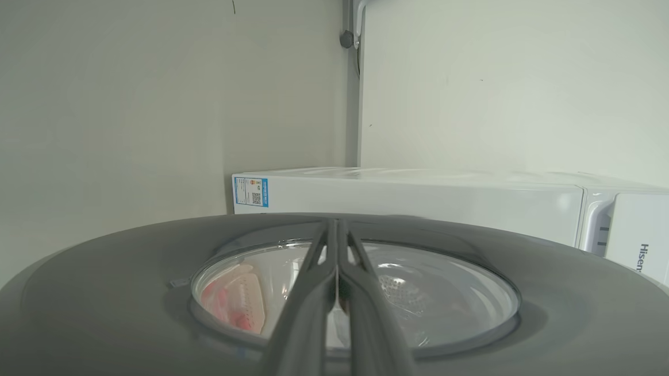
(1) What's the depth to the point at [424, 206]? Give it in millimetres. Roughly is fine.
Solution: 456 millimetres.
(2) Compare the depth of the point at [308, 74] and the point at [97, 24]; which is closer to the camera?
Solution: The point at [97, 24].
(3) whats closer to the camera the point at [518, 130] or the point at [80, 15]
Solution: The point at [80, 15].
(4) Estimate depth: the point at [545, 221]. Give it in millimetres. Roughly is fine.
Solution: 381 millimetres.
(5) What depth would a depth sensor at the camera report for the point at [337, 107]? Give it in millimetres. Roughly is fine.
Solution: 1179 millimetres.
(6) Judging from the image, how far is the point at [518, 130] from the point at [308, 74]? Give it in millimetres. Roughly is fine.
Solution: 724 millimetres.
